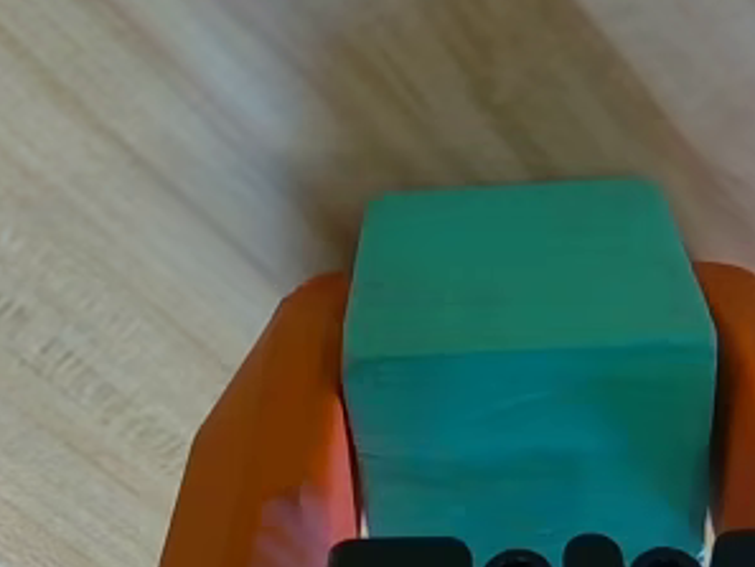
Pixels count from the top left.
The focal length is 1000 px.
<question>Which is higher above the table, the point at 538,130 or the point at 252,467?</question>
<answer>The point at 252,467 is higher.</answer>
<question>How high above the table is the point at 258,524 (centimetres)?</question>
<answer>It's 6 centimeters up.</answer>
